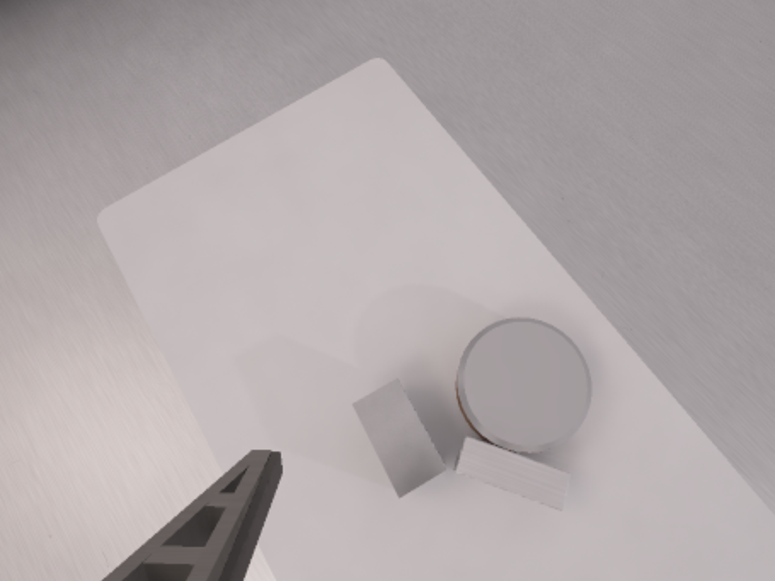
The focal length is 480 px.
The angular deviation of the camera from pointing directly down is 19 degrees.
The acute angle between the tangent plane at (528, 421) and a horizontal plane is 0 degrees.
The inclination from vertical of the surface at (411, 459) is 90 degrees.
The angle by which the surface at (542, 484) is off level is 0 degrees.
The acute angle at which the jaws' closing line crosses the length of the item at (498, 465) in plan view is 17 degrees.
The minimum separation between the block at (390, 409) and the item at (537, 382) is 2.6 cm.
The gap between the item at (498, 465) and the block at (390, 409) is 0.5 cm.
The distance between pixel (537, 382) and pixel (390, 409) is 9.3 cm.
